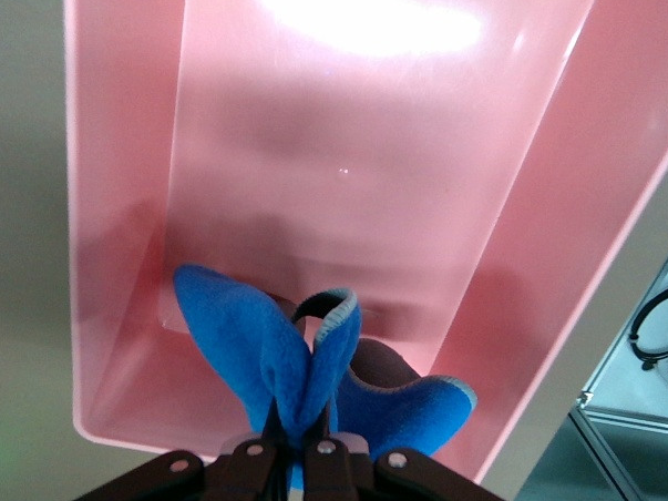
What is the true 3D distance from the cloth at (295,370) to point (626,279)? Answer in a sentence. Between the cloth at (295,370) and point (626,279), the distance is 28 centimetres.
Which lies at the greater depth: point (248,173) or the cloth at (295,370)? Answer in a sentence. In terms of distance to the camera, between point (248,173) and the cloth at (295,370) the larger belongs to point (248,173).
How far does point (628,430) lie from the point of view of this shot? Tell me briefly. The depth of point (628,430) is 126 centimetres.
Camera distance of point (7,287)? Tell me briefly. The depth of point (7,287) is 31 centimetres.
